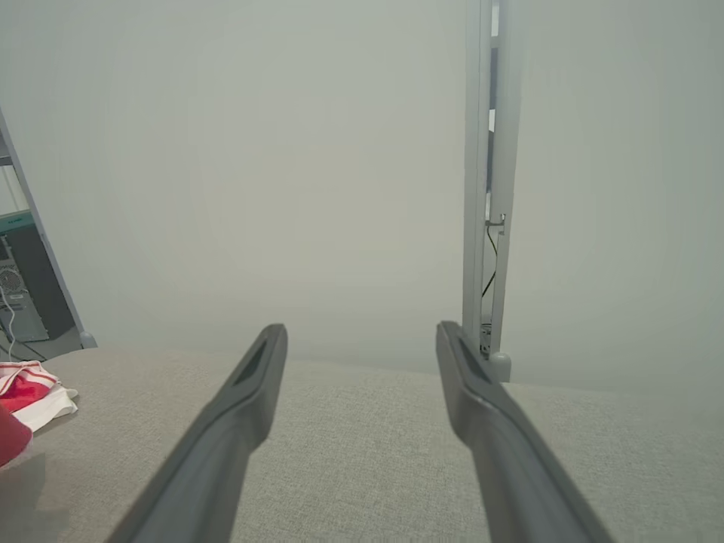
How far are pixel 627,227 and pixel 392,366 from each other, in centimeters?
Roughly 46.0 cm in a straight line.
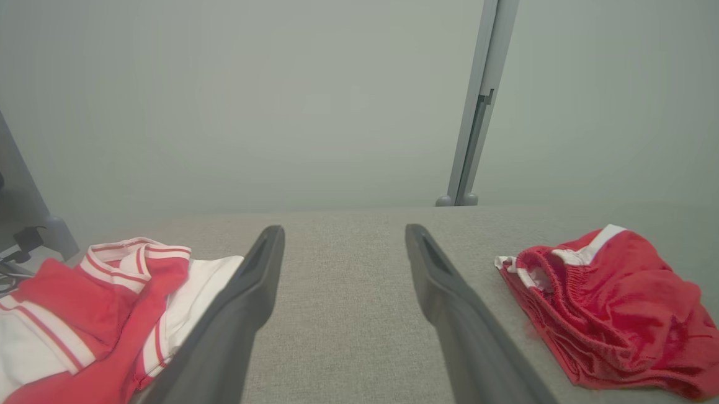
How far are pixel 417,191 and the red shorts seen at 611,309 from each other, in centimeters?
Roughly 53.3 cm in a straight line.
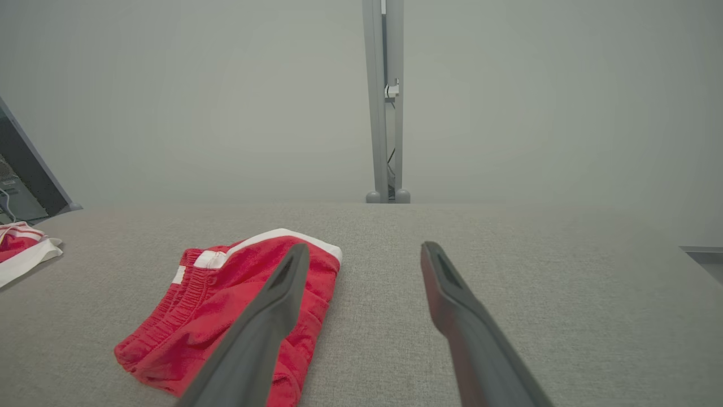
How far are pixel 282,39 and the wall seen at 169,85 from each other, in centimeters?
Roughly 29.1 cm in a straight line.
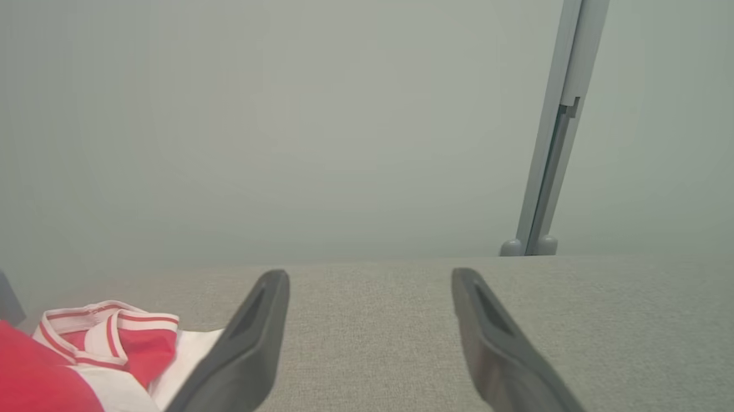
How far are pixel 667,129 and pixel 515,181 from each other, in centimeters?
Roughly 27.7 cm in a straight line.
